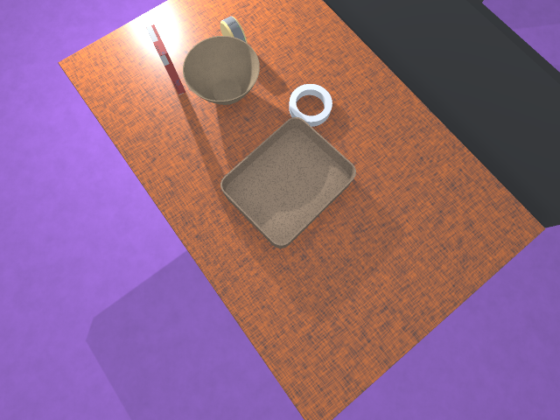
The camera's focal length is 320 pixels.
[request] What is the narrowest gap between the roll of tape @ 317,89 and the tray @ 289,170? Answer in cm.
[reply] approximately 1.2 centimeters
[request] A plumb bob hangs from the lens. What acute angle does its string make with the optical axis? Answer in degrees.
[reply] approximately 14 deg
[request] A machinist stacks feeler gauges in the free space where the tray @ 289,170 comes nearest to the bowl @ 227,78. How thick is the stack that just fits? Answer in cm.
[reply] approximately 10.8 centimeters
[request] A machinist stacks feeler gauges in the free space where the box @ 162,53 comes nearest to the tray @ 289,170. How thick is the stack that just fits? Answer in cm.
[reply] approximately 26.4 centimeters
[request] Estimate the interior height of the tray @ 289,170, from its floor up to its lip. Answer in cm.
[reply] approximately 4.7 centimeters
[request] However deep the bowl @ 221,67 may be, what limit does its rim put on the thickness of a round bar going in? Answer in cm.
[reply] approximately 17.5 centimeters
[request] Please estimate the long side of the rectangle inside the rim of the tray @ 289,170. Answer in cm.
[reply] approximately 25.3 centimeters
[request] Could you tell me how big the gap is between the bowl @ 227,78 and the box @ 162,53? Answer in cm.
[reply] approximately 1.9 centimeters
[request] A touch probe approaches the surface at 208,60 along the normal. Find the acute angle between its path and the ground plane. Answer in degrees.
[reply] approximately 30 deg
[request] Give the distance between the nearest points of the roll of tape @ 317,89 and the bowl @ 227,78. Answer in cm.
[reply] approximately 9.9 centimeters
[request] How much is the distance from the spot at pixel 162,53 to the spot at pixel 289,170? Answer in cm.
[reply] approximately 38.3 centimeters
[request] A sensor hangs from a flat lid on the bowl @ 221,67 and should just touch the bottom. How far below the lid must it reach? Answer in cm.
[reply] approximately 9.1 centimeters
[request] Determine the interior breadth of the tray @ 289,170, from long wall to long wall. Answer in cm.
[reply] approximately 20.5 centimeters
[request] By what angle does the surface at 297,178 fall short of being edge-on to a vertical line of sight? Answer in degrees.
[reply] approximately 90 deg
